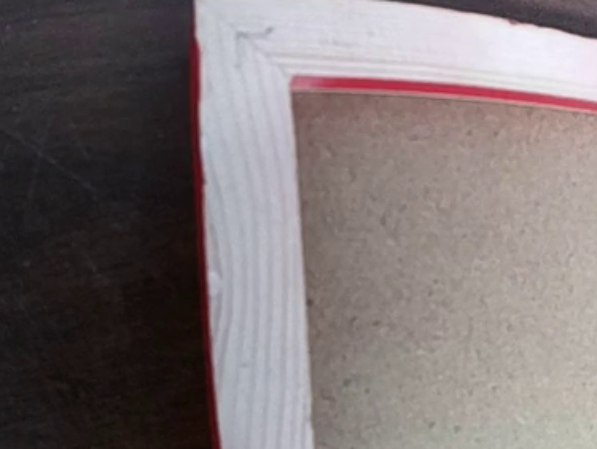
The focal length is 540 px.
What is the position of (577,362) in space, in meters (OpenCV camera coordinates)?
(0.065, 0.030, 0.109)

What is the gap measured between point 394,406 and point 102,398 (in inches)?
2.19

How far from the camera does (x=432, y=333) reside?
0.101m

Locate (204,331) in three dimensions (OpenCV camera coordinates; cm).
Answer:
(-1.6, 1.9, 9.1)

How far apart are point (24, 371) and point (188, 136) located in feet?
0.179

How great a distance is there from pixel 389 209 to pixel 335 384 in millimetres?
35

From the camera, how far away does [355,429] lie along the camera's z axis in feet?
0.314

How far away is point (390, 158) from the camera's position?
0.103m

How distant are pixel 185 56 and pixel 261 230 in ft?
0.134

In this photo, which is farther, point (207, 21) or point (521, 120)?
point (521, 120)

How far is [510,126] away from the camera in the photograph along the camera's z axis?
111 mm

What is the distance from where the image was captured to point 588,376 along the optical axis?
110mm

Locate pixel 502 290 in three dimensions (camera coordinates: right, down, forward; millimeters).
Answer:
(43, 13, 106)

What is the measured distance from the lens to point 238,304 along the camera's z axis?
8.5cm

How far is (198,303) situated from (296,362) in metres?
0.023

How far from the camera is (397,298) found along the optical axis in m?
0.100

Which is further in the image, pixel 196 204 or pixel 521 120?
pixel 521 120

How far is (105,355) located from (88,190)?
0.102 ft

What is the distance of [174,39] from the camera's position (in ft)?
0.332

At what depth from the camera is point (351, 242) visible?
9.9cm
